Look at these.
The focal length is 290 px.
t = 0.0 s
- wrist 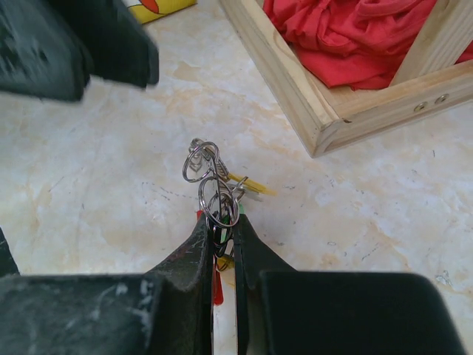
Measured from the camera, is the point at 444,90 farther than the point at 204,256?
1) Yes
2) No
1
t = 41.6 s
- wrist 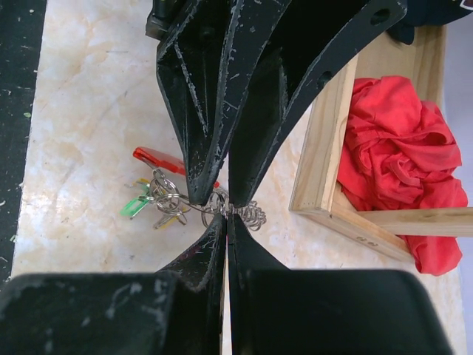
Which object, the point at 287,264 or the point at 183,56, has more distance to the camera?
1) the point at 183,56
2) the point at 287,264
2
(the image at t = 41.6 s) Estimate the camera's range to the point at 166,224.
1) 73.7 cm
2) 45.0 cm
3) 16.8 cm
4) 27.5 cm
4
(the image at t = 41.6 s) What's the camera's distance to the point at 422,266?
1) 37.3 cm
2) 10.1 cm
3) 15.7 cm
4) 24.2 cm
1
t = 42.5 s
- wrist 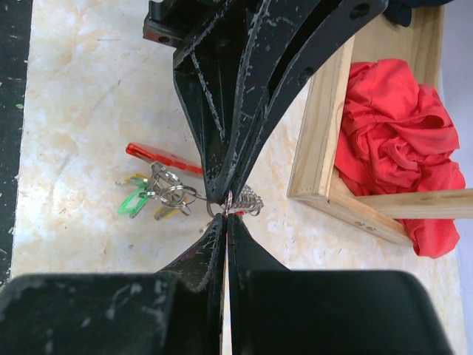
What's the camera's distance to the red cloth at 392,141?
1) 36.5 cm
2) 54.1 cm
1
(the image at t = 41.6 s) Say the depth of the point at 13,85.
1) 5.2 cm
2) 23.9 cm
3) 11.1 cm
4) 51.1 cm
2
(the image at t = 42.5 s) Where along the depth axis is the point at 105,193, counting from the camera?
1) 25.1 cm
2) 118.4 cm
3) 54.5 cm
1
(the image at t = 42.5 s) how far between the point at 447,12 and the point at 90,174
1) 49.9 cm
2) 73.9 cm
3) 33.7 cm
2
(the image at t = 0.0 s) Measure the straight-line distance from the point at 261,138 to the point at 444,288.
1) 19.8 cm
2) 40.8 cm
1
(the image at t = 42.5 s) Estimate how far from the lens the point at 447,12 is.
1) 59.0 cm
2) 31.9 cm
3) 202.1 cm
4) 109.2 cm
1
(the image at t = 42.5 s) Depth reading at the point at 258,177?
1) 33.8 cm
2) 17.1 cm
1
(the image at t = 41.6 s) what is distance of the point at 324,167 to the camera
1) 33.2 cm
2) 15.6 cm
1
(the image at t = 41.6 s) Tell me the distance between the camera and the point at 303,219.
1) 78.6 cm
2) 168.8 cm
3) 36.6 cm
3
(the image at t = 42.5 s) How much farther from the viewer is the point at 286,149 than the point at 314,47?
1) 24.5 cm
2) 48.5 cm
1
